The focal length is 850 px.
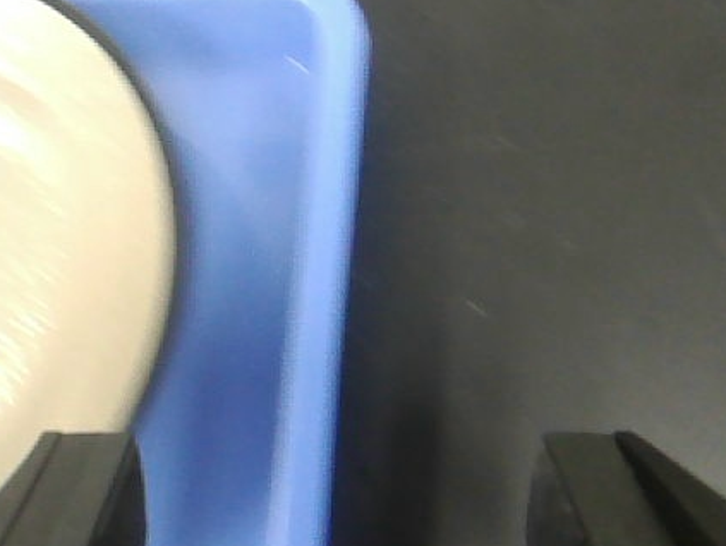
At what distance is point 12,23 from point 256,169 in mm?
97

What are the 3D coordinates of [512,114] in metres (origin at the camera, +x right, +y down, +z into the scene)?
(0.054, -0.057, 0.310)

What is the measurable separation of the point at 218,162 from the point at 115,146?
6.6 centimetres

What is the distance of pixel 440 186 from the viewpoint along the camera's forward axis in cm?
30.7

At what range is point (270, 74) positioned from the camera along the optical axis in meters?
0.333

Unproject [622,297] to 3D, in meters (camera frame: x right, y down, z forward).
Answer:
(0.084, 0.008, 0.282)

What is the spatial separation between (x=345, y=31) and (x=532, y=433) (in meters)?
0.147

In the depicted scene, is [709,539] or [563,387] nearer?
[709,539]

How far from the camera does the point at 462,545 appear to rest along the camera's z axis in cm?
27.1

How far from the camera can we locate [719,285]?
277 mm

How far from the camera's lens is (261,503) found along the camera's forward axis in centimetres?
28.5

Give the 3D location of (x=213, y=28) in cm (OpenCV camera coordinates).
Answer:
(-5.8, -9.5, 32.9)

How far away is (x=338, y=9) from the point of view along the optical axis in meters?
0.293

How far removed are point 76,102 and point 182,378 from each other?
0.335ft

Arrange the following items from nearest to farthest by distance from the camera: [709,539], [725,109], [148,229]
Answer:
[709,539], [148,229], [725,109]

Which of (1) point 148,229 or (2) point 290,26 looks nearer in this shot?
(1) point 148,229

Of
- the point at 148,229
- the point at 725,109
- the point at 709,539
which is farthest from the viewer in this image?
the point at 725,109

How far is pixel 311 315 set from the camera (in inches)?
10.03

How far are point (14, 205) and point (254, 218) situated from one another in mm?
84

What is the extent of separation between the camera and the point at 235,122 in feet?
1.086

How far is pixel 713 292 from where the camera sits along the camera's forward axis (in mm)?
277

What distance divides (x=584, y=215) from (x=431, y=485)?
0.104 metres
